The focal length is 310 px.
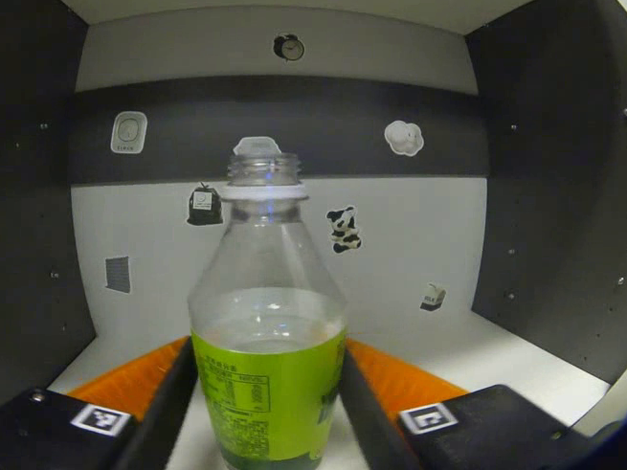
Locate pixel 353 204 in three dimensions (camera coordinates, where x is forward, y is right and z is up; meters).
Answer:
(0.295, 0.040, 0.033)

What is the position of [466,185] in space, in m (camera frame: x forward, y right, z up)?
(0.330, 0.185, 0.062)

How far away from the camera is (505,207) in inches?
12.29

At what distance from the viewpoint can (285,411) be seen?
100 millimetres

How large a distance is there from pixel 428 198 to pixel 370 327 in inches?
6.82

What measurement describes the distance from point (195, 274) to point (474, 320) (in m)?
0.34

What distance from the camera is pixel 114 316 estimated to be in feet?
0.84

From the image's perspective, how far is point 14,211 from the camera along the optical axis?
0.15 m

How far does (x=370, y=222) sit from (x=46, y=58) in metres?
0.36

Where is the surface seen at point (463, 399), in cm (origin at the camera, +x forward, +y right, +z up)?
(8.1, 5.4, -6.4)

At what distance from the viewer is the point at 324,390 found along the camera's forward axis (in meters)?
0.11

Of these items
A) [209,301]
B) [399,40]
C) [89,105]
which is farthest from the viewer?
[399,40]

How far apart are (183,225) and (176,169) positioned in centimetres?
5.8

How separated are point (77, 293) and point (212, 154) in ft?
0.69

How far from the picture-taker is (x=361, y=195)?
29.5cm

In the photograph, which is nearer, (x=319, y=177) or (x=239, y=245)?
(x=239, y=245)

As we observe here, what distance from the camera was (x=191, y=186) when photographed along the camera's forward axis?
25.3 cm

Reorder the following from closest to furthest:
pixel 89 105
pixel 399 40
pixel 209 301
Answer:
pixel 209 301 → pixel 89 105 → pixel 399 40

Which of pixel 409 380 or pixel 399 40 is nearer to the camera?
pixel 409 380

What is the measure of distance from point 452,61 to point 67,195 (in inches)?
18.62

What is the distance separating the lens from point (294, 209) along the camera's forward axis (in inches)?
4.40

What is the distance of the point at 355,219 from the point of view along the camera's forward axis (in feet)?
0.98

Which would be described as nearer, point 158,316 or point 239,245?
point 239,245
